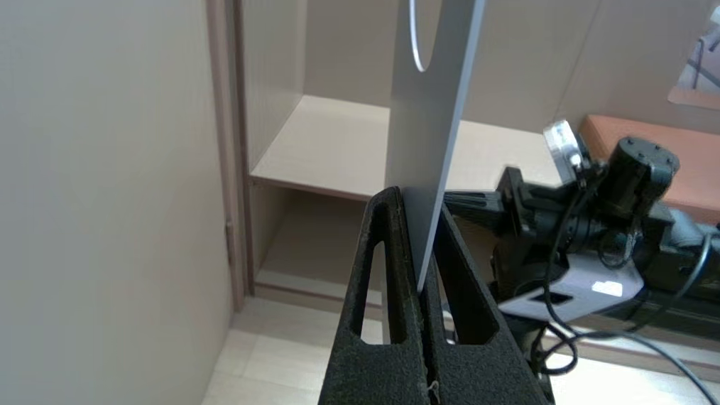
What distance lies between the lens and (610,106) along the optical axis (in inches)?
51.05

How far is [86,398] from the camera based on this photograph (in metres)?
0.554

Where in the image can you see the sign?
(437, 103)

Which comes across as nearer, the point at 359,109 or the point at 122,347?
the point at 122,347

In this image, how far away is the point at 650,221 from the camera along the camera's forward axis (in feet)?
1.414

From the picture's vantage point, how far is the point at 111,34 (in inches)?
21.20

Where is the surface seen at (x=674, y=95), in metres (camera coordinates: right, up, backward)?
(0.862, 0.293, -1.275)

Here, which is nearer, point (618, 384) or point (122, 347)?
point (122, 347)

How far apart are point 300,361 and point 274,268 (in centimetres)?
27.5

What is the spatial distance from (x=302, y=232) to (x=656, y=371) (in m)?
1.040

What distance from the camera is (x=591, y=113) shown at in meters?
1.312

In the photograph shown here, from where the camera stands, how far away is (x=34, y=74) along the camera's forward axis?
0.430 metres

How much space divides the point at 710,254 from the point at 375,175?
0.729m

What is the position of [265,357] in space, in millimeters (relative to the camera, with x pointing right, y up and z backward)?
(-231, -376, -1105)

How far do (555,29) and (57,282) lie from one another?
1207 mm

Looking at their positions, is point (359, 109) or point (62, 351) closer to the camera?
point (62, 351)

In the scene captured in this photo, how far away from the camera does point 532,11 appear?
1.181 meters

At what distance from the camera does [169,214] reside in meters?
0.731
